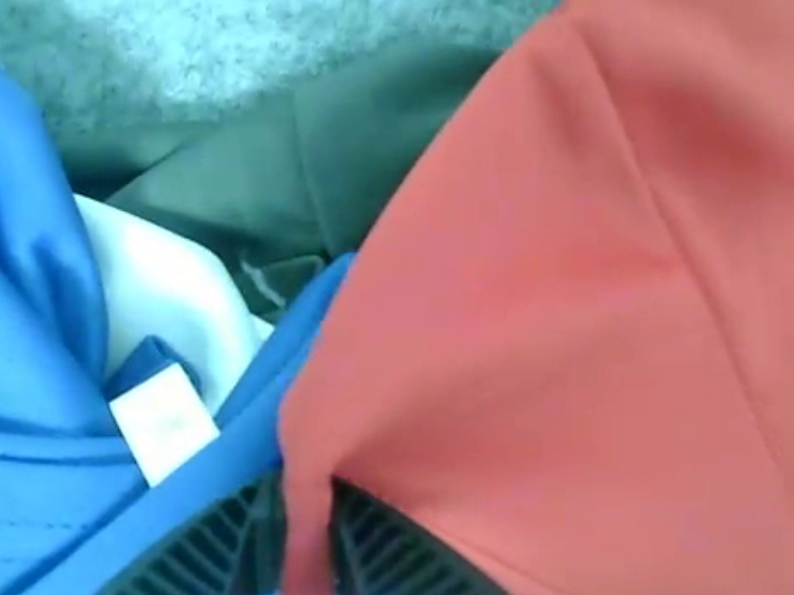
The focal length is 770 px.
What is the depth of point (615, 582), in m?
0.161
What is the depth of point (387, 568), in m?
0.107
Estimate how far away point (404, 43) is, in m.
0.160
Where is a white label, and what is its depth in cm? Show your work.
Location: (164, 420)
Opposite edges: (140, 383), (185, 460)
Span in the image = sqrt((185 - 140)^2 + (460 - 383)^2) = 89 px
True span: about 1.5 cm
Depth = focal length * true span / span in the image = 770 * 1.5 / 89 = 13.0 cm
